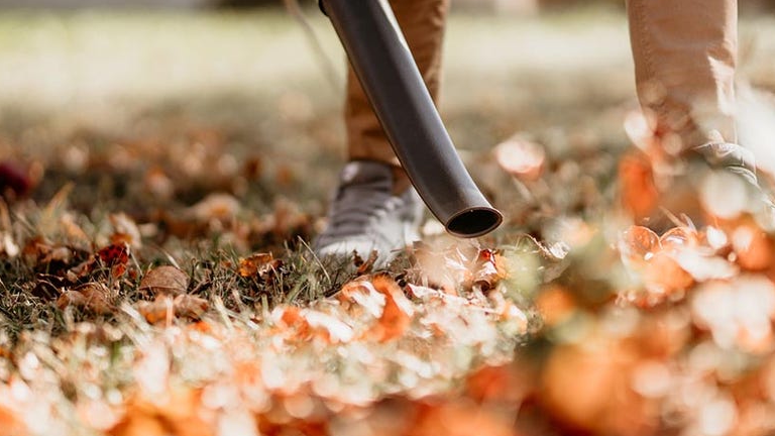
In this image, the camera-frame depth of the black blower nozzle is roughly 2.06 meters.
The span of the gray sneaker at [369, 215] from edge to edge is 0.12 meters.
